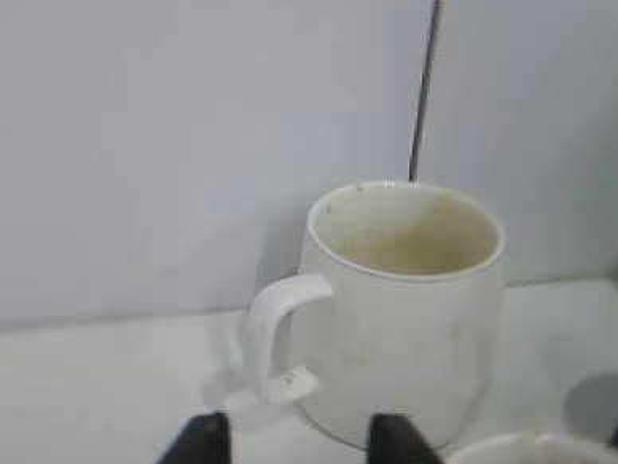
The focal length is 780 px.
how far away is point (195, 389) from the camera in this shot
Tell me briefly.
Point (195, 389) sits about 35.3 cm away.
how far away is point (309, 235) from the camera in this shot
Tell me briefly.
Point (309, 235) sits about 31.1 cm away.
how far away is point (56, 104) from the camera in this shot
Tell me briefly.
Point (56, 104) sits about 33.6 cm away.
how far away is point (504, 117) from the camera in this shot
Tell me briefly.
Point (504, 117) sits about 39.2 cm away.
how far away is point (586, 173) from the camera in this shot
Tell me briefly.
Point (586, 173) sits about 42.2 cm away.
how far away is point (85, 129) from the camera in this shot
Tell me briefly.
Point (85, 129) sits about 34.4 cm away.
